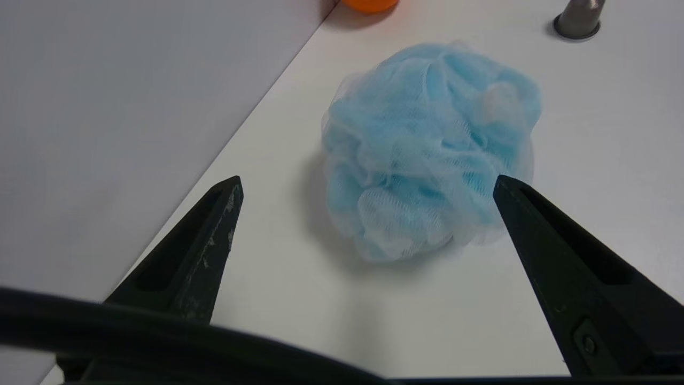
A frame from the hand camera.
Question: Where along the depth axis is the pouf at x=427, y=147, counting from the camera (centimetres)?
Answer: Looking through the camera, the pouf at x=427, y=147 is about 18.6 cm away.

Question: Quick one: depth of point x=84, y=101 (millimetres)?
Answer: In camera coordinates, point x=84, y=101 has a depth of 230 mm.

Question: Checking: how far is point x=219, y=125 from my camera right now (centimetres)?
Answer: From the viewpoint of this photo, point x=219, y=125 is 32.8 cm away.

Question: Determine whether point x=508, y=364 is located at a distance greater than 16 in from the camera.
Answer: No.

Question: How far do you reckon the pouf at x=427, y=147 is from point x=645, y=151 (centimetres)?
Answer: Taking depth into account, the pouf at x=427, y=147 and point x=645, y=151 are 18.3 cm apart.

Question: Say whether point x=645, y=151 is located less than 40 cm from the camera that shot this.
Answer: Yes.

